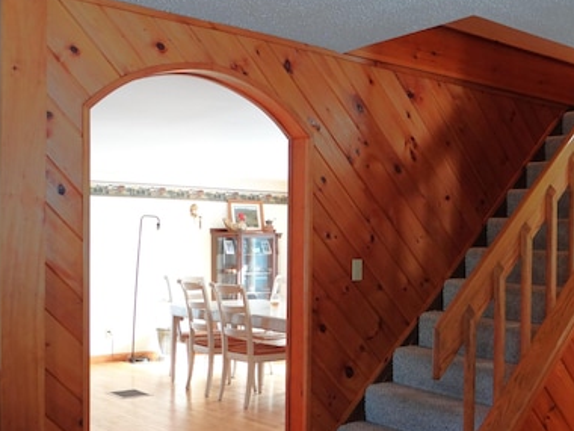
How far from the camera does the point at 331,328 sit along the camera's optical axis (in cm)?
375

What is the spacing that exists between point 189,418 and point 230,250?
4143 millimetres

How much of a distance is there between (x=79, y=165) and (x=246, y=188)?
23.0 ft

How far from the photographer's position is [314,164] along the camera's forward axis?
369 centimetres

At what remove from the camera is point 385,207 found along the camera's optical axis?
13.1ft

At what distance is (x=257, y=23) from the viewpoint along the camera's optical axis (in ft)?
11.0

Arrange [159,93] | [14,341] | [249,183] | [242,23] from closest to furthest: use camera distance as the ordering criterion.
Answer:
[14,341], [242,23], [159,93], [249,183]

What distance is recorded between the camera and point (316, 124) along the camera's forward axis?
3700mm

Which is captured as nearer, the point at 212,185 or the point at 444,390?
the point at 444,390

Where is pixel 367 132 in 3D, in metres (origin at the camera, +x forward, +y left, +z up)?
(3.93, -0.43, 0.43)

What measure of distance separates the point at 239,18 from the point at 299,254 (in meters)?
1.15

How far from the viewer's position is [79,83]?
2989 mm

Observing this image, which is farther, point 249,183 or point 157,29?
point 249,183

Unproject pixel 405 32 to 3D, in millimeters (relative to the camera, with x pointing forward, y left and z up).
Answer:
(3434, -544, 832)

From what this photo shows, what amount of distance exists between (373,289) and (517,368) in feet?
3.11

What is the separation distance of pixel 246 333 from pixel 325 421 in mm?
2237

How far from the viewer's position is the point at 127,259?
8.69 m

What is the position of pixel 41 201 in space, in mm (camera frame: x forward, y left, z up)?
(2864, 925, 48)

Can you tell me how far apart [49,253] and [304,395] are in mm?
1459

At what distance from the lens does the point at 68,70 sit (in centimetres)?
296

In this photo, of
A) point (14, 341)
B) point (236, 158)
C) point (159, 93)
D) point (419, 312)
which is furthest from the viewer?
point (236, 158)

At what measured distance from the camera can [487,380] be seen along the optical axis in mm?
3505

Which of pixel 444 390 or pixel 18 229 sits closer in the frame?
pixel 18 229
